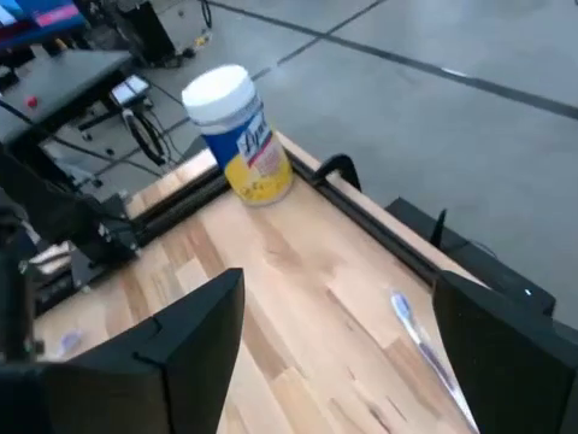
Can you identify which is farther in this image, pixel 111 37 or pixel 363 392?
pixel 111 37

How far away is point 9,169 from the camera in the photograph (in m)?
0.544

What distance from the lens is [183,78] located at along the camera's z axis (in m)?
3.674

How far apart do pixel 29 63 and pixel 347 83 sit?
6.093ft

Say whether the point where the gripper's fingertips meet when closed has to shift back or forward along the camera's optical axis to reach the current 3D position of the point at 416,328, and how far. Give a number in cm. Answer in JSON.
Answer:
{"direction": "forward", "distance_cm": 33.5}

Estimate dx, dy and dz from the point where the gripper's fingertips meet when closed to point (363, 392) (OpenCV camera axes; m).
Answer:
(0.066, 0.171, 0.311)

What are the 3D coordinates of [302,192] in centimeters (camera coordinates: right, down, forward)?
(2.5, -4.2, 67.8)

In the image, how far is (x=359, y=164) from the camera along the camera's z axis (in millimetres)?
2036

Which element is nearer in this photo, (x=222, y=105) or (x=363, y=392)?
(x=363, y=392)

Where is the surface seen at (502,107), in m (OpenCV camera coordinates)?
(1.094, -0.557, 1.956)

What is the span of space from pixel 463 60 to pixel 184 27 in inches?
136.54

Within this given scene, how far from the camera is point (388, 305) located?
0.478 meters

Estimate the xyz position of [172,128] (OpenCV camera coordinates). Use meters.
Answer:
(-0.883, -0.675, 3.021)

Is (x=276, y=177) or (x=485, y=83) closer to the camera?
(x=276, y=177)

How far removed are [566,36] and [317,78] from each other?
1536 millimetres

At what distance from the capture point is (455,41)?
8.362 ft

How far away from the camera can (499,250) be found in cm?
142.3

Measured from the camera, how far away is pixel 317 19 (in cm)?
361.6

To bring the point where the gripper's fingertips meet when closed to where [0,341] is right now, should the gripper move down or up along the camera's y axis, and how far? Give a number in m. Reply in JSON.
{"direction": "down", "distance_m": 0.062}

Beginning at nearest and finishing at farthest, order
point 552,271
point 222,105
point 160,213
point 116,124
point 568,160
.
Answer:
point 222,105 < point 160,213 < point 552,271 < point 568,160 < point 116,124

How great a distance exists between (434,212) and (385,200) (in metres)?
0.232

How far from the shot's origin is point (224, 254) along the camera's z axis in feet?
2.099

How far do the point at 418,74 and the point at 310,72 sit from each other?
2.766 ft

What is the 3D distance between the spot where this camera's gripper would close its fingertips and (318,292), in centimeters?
42.8

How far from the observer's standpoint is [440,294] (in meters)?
0.100

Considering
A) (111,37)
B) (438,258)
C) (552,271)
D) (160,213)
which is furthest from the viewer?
(111,37)

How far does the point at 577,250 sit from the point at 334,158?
1167mm
